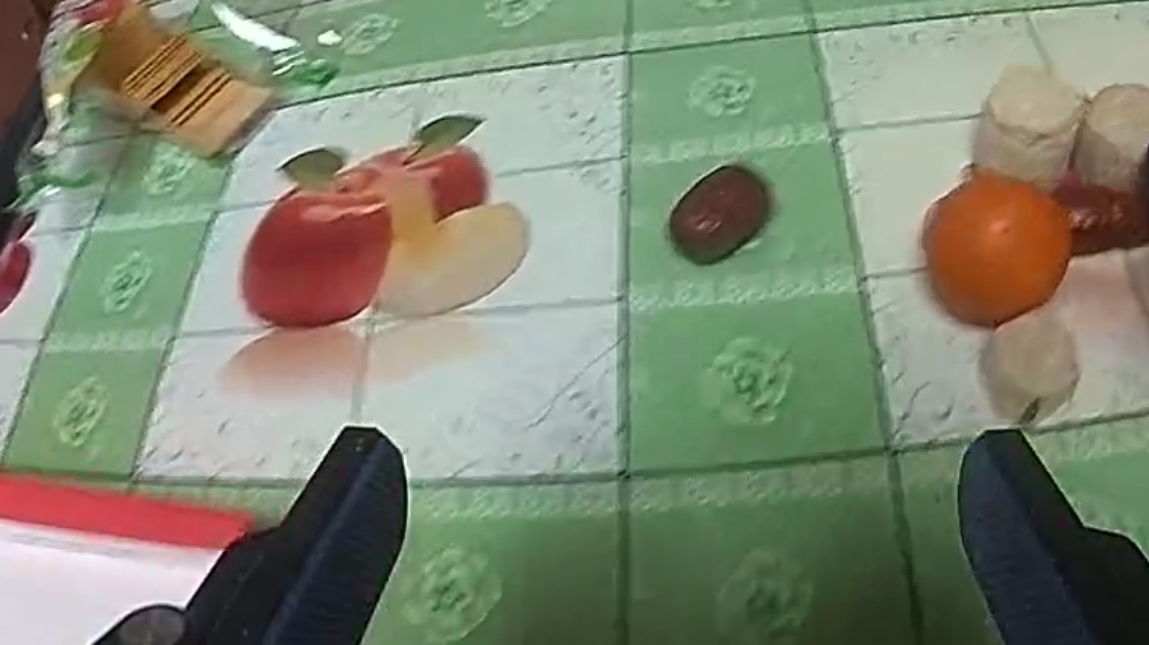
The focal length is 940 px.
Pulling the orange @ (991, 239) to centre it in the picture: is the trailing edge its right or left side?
right

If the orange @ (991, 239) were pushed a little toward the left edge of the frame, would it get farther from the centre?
no

